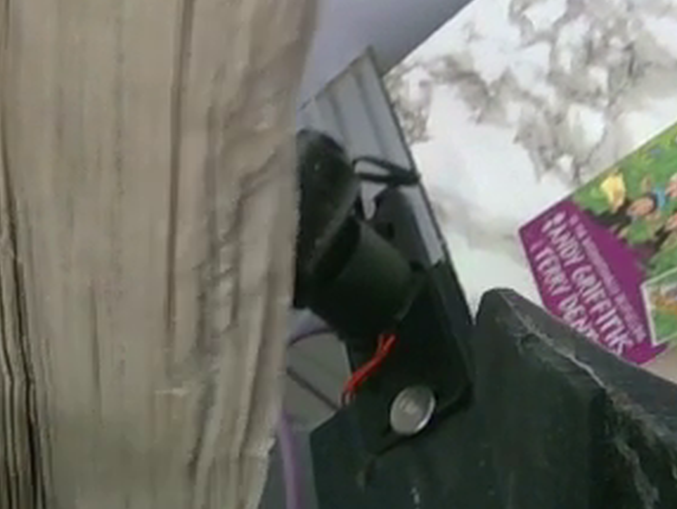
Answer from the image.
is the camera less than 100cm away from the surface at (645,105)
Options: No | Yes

Yes

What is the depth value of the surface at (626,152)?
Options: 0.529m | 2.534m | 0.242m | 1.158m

0.529m

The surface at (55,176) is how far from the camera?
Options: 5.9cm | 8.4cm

8.4cm

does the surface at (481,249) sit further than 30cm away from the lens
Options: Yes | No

Yes

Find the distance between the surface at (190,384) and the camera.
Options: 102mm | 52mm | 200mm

102mm

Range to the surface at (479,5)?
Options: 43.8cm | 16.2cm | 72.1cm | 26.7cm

72.1cm

